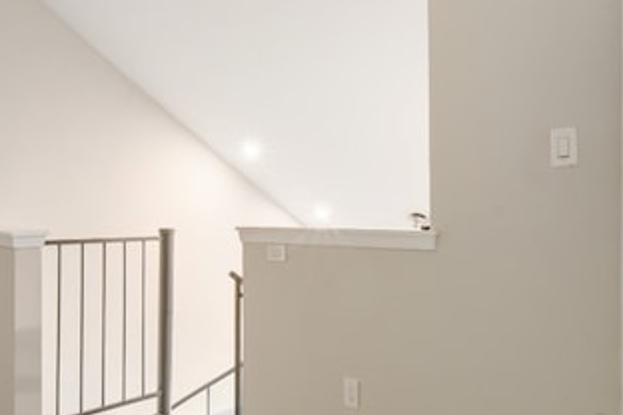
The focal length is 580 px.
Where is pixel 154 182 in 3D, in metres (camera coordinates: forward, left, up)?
(4.45, 1.23, 0.19)

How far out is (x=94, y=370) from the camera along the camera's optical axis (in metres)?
4.09

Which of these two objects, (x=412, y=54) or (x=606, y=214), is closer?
(x=606, y=214)

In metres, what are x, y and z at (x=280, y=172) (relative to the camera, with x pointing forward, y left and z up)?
(4.78, 0.27, 0.29)

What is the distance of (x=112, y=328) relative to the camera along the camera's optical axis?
4183mm

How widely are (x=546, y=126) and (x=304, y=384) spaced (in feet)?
4.88

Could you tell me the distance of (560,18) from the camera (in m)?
1.94

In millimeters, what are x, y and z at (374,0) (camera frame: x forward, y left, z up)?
(2851, -299, 1009)

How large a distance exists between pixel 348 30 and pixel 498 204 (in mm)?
1437

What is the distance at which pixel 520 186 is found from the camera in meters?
2.03

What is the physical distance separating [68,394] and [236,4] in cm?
284

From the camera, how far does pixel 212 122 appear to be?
4382 millimetres

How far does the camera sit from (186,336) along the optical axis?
15.5 ft

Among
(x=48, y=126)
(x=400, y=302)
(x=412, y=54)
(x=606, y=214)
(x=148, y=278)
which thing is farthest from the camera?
(x=148, y=278)

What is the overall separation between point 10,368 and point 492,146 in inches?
91.0

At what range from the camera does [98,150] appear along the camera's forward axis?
4.05 m

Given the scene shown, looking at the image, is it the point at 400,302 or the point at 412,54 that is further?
the point at 412,54

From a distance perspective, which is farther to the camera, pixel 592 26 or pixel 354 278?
pixel 354 278

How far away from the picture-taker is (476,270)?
2.11 m

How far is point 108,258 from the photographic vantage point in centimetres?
417

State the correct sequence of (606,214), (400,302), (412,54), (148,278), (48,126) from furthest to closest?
(148,278)
(48,126)
(412,54)
(400,302)
(606,214)

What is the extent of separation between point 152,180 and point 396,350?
9.00 feet

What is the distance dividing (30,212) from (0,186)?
0.25 m
